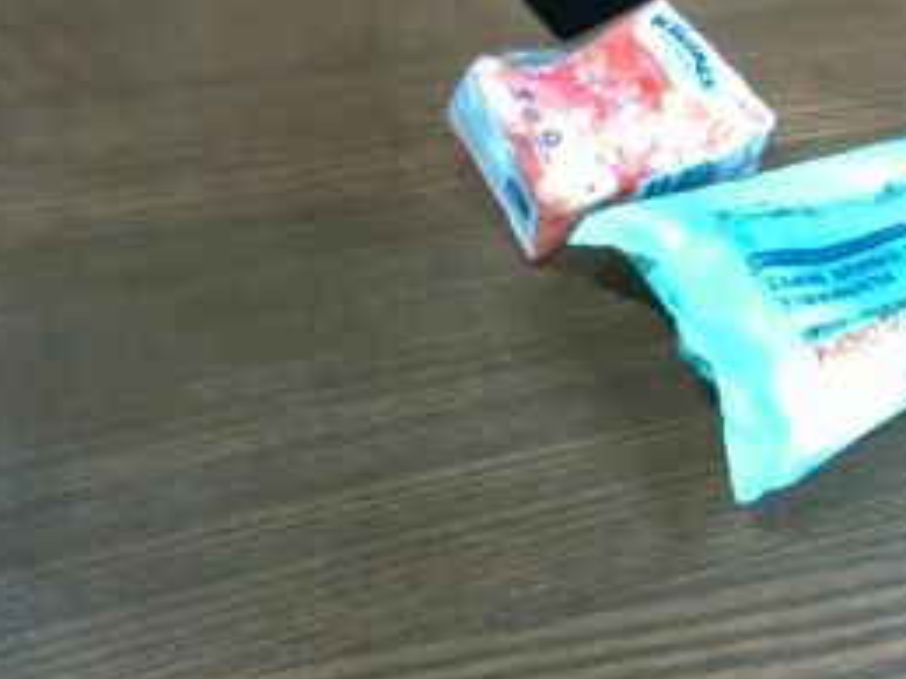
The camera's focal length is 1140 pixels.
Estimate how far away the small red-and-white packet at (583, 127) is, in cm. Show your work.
Real size ≈ 7.1 cm
Edges: (482, 168), (729, 70)
Apparent size = √((729 − 482)² + (168 − 70)²) = 266 px
Distance from the camera = focal length × real size / apparent size = 1140 × 7.1 / 266 = 30.4 cm
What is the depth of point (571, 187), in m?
0.277
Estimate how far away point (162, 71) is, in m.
0.326
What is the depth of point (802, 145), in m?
0.331
